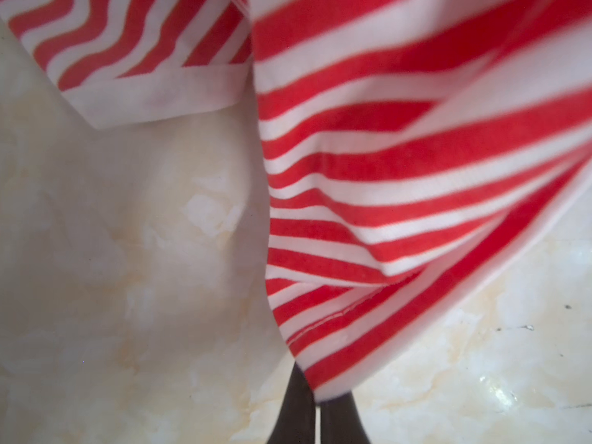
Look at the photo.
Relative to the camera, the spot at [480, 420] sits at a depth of 12.3 cm.
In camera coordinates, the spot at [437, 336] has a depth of 11.5 cm.
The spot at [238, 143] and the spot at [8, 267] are 11.3 cm apart.
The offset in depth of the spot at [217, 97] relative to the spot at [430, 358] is -3.0 cm.
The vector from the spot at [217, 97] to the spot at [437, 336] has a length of 13.0 cm.
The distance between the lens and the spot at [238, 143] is 10.5 cm.
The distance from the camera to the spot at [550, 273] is 10.7 cm.
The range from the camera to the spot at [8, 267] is 12.0 cm.
